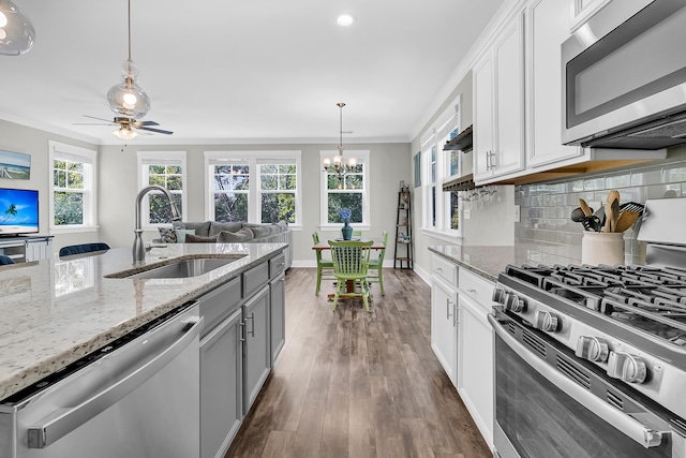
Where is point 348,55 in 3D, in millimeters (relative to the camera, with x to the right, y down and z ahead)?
(59, -1725, 3736)

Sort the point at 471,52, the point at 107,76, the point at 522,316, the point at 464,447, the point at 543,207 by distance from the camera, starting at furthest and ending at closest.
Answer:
the point at 107,76, the point at 471,52, the point at 543,207, the point at 464,447, the point at 522,316

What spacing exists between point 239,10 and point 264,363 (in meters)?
2.59

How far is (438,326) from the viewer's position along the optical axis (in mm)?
2613

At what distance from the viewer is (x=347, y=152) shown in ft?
25.6

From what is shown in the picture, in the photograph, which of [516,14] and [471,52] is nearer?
[516,14]

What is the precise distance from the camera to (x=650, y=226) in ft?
4.64

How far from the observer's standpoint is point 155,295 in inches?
44.8

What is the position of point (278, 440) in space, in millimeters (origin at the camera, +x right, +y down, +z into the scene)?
(-322, 1048, 1867)

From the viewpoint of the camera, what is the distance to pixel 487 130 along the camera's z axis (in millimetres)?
2451

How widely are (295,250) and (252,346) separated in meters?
5.89

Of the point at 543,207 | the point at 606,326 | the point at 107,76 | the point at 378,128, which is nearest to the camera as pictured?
the point at 606,326

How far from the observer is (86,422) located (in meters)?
0.70

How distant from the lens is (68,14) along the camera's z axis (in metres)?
2.97

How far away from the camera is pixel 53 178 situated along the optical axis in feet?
22.4

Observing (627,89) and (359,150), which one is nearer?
(627,89)

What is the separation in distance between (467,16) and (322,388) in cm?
302

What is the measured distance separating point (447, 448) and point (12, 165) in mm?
7399

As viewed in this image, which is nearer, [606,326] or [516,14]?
[606,326]

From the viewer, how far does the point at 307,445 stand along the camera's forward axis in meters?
1.83

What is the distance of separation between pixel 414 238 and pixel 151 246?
5.62 metres

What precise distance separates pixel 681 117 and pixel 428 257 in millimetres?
5096

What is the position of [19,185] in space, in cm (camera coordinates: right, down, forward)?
(-529, -72, 616)
